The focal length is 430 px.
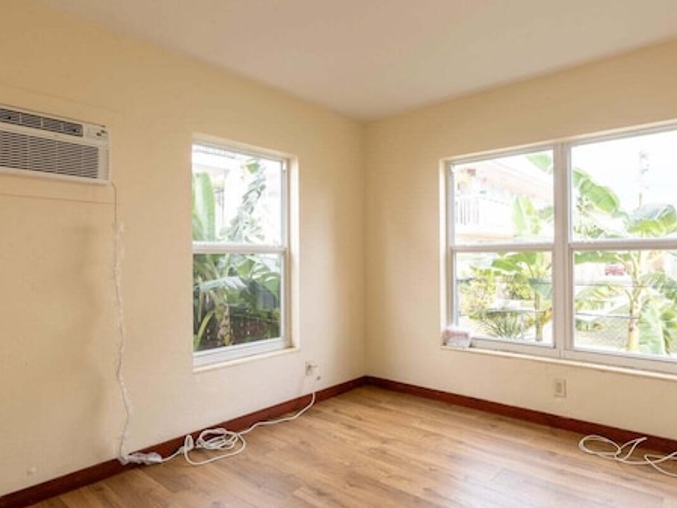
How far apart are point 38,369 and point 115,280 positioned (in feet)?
1.74

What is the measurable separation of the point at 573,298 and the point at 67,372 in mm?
3027

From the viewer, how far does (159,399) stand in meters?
2.55

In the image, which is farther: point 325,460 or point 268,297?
point 268,297

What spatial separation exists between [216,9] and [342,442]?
2.51 m

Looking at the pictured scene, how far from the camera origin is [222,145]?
9.79 feet

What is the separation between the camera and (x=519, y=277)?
122 inches

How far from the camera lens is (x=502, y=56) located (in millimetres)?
2594

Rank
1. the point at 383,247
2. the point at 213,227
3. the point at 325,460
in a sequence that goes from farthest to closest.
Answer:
the point at 383,247, the point at 213,227, the point at 325,460

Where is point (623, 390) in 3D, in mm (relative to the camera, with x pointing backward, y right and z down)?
(-2531, 1753, 838)

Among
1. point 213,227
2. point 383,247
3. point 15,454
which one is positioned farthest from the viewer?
point 383,247

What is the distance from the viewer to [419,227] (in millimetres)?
3534

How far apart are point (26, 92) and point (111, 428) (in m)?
1.72

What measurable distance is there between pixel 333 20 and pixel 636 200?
212 cm

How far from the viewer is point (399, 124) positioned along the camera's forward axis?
12.1 feet

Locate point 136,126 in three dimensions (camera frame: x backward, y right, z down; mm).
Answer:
(-2488, -1117, -714)

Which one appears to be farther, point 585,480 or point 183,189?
point 183,189

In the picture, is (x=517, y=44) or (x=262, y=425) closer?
(x=517, y=44)

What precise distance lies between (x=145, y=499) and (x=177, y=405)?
60 cm

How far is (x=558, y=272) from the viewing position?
2878 mm

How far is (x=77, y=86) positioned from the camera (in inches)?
89.6

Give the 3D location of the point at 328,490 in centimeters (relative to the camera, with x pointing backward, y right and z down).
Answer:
(-211, -4, 116)

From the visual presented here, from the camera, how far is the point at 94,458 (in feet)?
7.55
